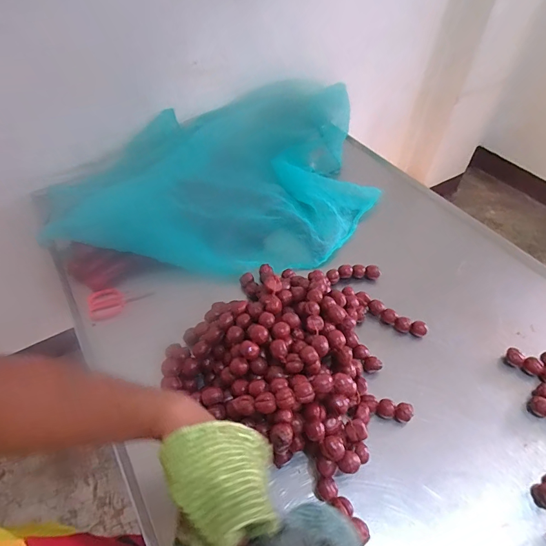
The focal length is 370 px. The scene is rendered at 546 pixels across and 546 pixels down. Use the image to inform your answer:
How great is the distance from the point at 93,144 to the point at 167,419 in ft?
3.207

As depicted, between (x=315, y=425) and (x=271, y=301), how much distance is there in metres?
0.246

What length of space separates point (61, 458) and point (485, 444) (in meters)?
1.341

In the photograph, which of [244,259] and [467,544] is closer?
[467,544]

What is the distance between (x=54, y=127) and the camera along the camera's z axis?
3.266ft

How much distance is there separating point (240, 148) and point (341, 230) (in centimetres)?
39.7

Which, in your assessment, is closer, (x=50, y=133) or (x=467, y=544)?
(x=467, y=544)

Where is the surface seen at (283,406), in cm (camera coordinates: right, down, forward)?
(1.7, 21.6, 59.7)

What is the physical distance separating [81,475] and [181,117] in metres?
1.364

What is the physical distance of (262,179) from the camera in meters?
1.056

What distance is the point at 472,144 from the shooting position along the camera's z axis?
239.3cm

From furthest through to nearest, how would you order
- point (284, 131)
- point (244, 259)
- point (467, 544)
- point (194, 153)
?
1. point (284, 131)
2. point (194, 153)
3. point (244, 259)
4. point (467, 544)

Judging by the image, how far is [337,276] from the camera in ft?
2.977

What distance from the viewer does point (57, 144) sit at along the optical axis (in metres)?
1.059

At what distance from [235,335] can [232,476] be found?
1.175 feet

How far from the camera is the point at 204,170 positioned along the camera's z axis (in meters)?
1.058

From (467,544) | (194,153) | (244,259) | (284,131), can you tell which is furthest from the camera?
(284,131)

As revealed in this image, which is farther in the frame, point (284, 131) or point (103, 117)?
point (284, 131)

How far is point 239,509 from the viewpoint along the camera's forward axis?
0.323 m

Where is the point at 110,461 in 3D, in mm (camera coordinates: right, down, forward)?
(-577, 671, 1309)

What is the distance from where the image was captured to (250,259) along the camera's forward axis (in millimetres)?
967

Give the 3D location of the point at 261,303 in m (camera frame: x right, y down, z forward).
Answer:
(-0.023, 0.061, 0.747)

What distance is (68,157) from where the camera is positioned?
3.660 feet
